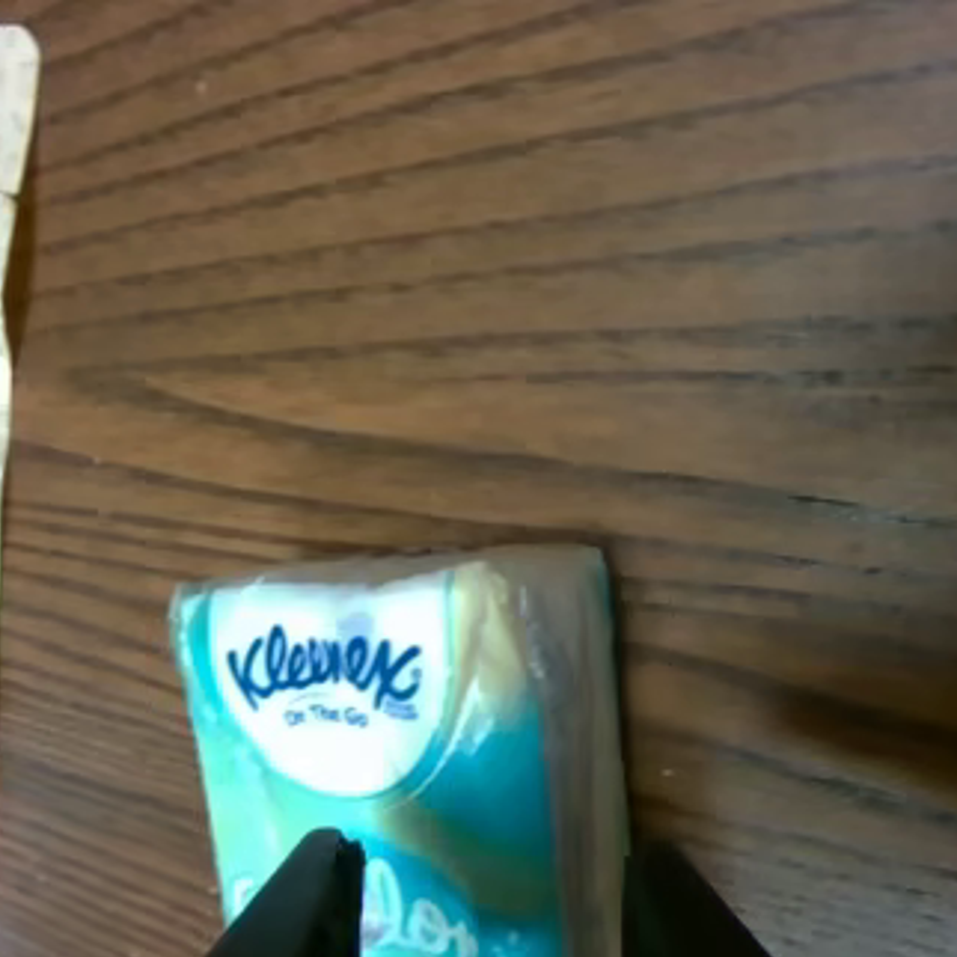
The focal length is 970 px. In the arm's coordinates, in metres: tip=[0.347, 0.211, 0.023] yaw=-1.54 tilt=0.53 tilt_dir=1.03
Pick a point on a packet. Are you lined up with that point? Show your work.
Packet: at (396, 682)
Spot straight below the gripper: (537, 862)
Gap right in the picture ≈ -0.014 m
Gap up in the picture ≈ 0.017 m
Picture right, in the arm's axes = (cos(yaw), sin(yaw)) = (cos(-1.54), sin(-1.54)) = (0.031, -1.000)
Picture up, in the arm's axes = (-sin(yaw), cos(yaw)) = (1.000, 0.031)
Move = gap right × picture right + gap up × picture up = -0.014 × (0.031, -1.000) + 0.017 × (1.000, 0.031) = (0.017, 0.015) m
Goal = tip + move = (0.347, 0.211) + (0.017, 0.015) = (0.364, 0.226) m
Distance to move = √(0.017² + 0.015²) = 0.023 m
Lined up (within 0.02 m)? 0.023 ≥ 0.02, so no
